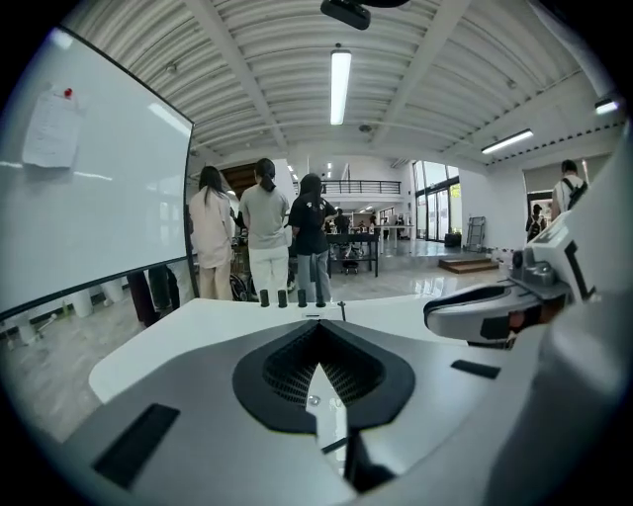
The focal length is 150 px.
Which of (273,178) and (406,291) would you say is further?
(406,291)

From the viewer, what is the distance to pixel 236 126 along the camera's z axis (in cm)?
194.9

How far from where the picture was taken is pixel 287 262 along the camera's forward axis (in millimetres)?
1334

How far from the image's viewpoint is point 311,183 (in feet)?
4.310

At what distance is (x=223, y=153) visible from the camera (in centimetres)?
275.6

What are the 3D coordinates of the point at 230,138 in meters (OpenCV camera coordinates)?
(-1.663, -2.186, 2.276)

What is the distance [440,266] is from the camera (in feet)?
9.499

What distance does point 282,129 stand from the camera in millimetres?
2274

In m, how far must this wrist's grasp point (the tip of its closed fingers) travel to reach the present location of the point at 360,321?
0.654

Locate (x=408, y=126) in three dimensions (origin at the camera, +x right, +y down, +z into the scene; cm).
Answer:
(149.9, -199.6, 175.7)

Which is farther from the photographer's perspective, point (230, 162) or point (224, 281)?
point (230, 162)

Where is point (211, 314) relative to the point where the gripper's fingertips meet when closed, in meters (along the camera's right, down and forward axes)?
(-0.521, 0.263, 0.498)

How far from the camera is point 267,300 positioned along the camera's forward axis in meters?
0.723

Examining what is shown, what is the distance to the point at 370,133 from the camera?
238.4 centimetres

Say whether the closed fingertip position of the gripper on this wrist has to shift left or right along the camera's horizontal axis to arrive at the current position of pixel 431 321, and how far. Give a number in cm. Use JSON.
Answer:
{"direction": "right", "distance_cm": 9.6}

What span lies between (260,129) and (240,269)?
286.0cm

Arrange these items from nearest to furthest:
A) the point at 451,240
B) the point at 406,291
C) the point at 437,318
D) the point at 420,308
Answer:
the point at 437,318 < the point at 420,308 < the point at 406,291 < the point at 451,240

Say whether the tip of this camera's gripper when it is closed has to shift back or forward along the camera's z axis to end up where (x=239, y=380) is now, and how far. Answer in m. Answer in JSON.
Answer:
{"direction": "back", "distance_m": 0.067}

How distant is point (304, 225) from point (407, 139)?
9.917 ft

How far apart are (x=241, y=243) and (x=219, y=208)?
3.925 ft

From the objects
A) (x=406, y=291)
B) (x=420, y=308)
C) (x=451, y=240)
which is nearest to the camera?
(x=420, y=308)

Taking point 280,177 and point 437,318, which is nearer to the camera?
point 437,318

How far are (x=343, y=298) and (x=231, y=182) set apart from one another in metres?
4.184

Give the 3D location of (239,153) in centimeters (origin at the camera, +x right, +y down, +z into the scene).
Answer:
(-171.9, -218.7, 280.5)

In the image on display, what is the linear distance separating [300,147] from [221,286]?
9.772 feet

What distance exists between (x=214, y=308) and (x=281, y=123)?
2.859 m

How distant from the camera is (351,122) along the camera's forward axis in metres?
1.892
